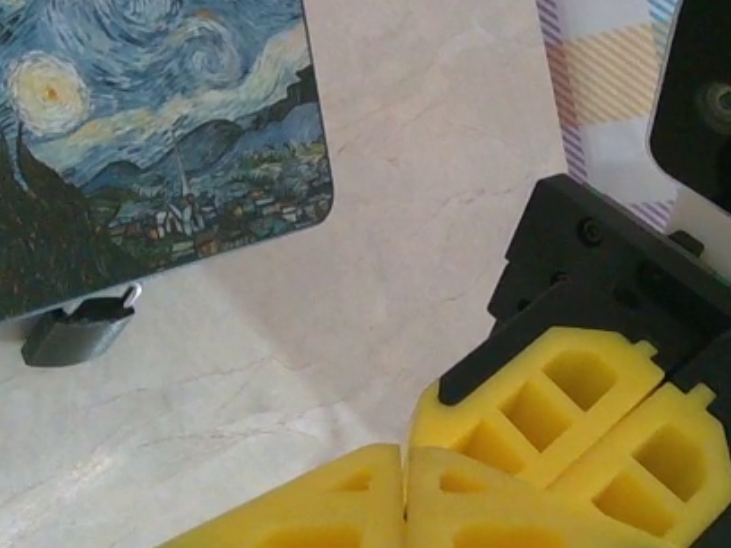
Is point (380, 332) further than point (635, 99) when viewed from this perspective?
No

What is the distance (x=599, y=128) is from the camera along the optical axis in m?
0.698

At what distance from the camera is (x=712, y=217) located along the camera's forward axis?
14.4 cm

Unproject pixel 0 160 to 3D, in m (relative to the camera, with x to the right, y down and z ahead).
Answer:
(-0.097, -0.030, 0.189)

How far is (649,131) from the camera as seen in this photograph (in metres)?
0.125

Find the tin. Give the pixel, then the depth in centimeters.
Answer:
(54,76), 19.9 centimeters

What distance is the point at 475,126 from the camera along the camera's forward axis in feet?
1.721

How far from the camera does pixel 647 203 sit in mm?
702

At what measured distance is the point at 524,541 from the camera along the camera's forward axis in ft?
0.238

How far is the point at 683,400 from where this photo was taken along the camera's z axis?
118mm

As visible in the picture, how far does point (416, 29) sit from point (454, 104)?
64 mm

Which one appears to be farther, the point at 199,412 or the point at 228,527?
the point at 199,412

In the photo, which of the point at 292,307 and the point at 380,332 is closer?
the point at 292,307

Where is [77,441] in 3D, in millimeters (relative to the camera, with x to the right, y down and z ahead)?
(-113, 66, 288)

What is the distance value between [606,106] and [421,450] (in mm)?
669

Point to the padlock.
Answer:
(79,326)

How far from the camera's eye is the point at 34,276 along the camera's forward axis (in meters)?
0.198

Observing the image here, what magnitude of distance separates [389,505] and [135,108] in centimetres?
17.9

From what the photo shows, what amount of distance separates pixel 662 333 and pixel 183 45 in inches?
6.99
